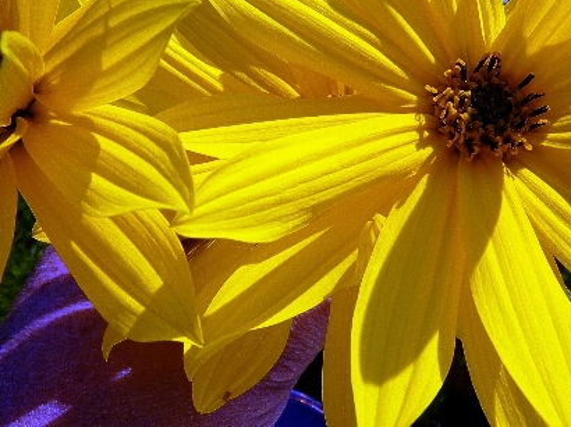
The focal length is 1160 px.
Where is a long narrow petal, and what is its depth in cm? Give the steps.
Pixel: (305, 175)
Edge pixels: (174, 226), (425, 128)
Size in pixels = √((425 - 174)² + (226 - 128)²) = 269 px
Physical size ≈ 3.2 cm
Distance from the camera = focal length · physical size / size in pixels = 1160 · 3.2 / 269 = 13.8 cm
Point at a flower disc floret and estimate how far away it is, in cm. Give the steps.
Pixel: (486, 109)
Edge pixels: (425, 86), (539, 127)
Size in pixels = √((539 - 425)² + (127 - 86)²) = 121 px
Physical size ≈ 1.6 cm
Distance from the camera = focal length · physical size / size in pixels = 1160 · 1.6 / 121 = 15.3 cm
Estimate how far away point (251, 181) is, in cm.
13.3
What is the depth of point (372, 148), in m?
0.143
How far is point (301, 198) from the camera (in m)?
0.135
